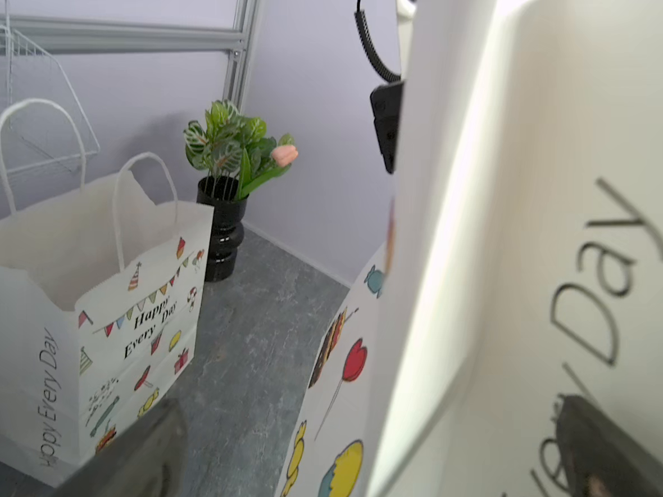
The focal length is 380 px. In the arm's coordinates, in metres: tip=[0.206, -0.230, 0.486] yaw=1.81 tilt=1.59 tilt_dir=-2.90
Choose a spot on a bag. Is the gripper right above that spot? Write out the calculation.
Bag: pixel (68, 329)
Where the gripper would land: (364, 418)
Gap right in the picture: about -0.202 m
Gap up in the picture: about 0.185 m
Picture right, in the arm's axes = (cos(yaw), sin(yaw)) = (cos(1.81), sin(1.81)) = (-0.237, 0.972)
Picture up, in the arm's axes = (-sin(yaw), cos(yaw)) = (-0.972, -0.237)
Move = gap right * picture right + gap up * picture up = -0.202 * (-0.237, 0.972) + 0.185 * (-0.972, -0.237) = (-0.132, -0.240) m
Target = tip + move = (0.206, -0.230) + (-0.132, -0.240) = (0.074, -0.470) m
Length of the move = sqrt((-0.132)^2 + (-0.240)^2) = 0.274 m
Lined up (within 0.02 m)? 0.274 >= 0.02, so no
